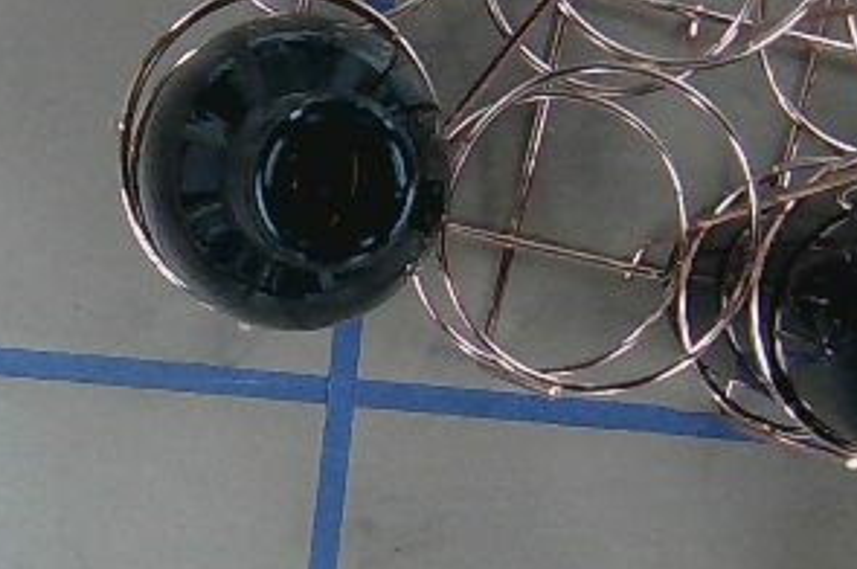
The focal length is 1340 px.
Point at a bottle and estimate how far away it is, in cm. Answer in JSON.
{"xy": [294, 155], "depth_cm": 20.6}
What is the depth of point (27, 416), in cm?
46.7
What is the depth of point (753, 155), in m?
0.46
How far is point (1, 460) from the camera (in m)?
0.47
